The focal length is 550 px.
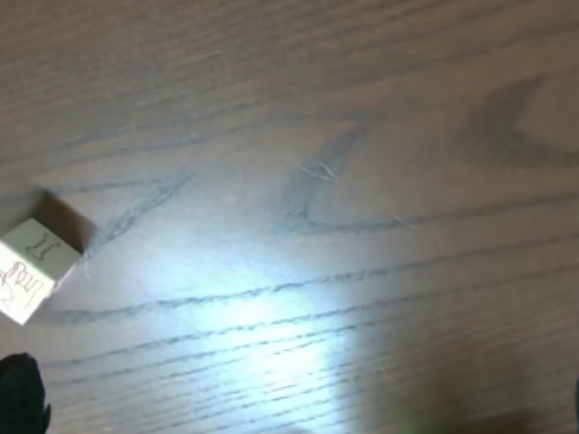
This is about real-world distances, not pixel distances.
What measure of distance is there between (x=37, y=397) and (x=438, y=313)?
20.4 centimetres

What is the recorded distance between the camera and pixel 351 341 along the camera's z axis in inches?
10.77

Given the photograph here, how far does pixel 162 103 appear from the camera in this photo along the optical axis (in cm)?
24.1

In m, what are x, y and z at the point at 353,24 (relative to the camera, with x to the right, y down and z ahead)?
(0.027, -0.080, 0.225)

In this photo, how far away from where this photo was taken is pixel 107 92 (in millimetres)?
241

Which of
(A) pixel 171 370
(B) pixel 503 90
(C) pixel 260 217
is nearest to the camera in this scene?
(B) pixel 503 90

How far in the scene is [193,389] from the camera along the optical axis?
0.29 meters

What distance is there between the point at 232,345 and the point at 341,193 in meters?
0.10

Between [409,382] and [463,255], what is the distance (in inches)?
2.86

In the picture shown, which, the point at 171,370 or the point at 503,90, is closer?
the point at 503,90

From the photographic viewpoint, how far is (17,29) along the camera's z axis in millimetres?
235

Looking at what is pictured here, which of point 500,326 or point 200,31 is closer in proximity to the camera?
point 200,31

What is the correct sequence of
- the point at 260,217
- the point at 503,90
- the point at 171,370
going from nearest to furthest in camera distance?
the point at 503,90 < the point at 260,217 < the point at 171,370

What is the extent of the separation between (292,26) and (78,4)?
0.09 meters

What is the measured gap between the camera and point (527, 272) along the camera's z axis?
25.6 centimetres

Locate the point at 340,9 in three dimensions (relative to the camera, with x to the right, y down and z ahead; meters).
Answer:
(0.021, -0.086, 0.223)

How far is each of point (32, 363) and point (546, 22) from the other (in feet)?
0.73

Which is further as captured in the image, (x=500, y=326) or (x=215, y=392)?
(x=215, y=392)

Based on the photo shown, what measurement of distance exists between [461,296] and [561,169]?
74 millimetres

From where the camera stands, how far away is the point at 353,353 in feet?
0.90

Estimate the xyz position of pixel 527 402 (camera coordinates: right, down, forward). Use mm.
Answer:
(121, 94, 278)

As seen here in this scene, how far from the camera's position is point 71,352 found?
28.6 cm

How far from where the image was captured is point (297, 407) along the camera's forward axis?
0.29 metres
